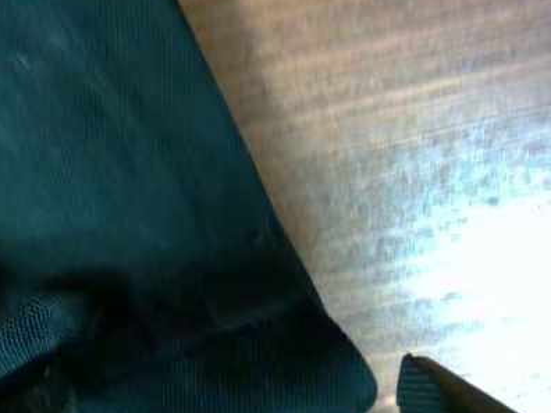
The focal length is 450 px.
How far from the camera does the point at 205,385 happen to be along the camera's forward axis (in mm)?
100

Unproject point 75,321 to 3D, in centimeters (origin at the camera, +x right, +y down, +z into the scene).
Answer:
(-5.1, 2.9, 11.0)

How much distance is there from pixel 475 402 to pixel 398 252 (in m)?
0.053

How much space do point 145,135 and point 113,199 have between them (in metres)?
0.018

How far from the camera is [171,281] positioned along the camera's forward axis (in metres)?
0.113

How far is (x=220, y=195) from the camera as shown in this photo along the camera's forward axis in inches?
4.28

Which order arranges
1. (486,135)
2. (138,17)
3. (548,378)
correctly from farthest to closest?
(548,378) > (486,135) > (138,17)

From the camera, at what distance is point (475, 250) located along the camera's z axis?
12.5cm

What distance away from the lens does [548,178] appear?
12.0 cm

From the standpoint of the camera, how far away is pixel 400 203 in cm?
11.7

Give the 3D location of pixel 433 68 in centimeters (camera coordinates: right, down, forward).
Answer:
(3.6, -3.1, 10.6)

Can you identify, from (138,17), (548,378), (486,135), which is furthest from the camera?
(548,378)

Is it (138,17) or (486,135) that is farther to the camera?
(486,135)

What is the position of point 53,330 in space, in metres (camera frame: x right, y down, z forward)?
(-0.056, 0.031, 0.109)

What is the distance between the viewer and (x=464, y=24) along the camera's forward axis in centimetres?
10.4

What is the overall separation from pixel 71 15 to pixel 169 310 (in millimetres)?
71

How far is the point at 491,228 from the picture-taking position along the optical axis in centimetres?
12.3

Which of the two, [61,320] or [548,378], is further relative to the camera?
[548,378]

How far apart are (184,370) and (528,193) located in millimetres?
96

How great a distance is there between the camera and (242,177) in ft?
0.354

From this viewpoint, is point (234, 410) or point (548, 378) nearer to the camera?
point (234, 410)

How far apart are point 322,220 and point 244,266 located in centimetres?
2.3
